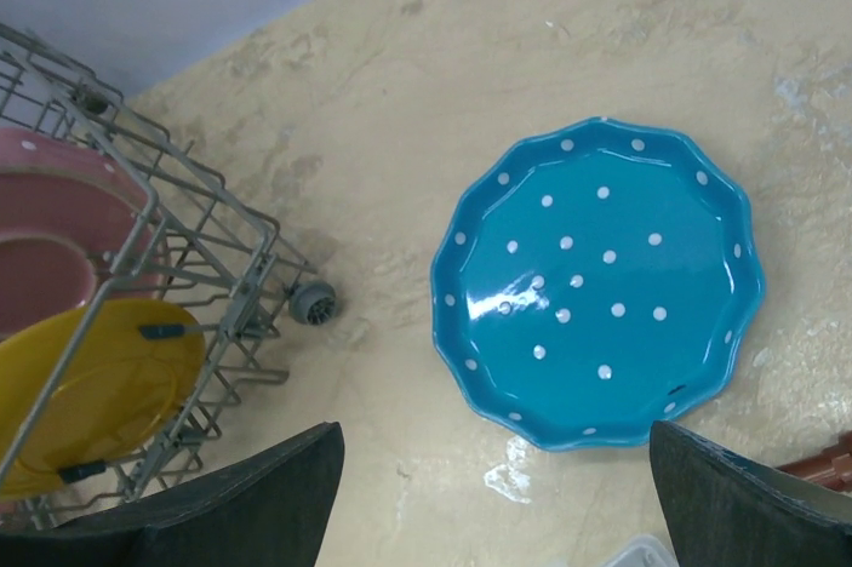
Prompt: which direction does the blue plate near x=599, y=281 have to move sideways to be centered in the pic?
(a) left
(b) right
Response: a

Prompt: with the small yellow plate near x=125, y=388 as reference, is the blue plate near x=599, y=281 up or down in the image
(a) down
(b) up
Response: b

Prompt: In which horizontal direction must the small yellow plate near x=125, y=388 be translated to be centred in the frame?
(a) right
(b) left
Response: a

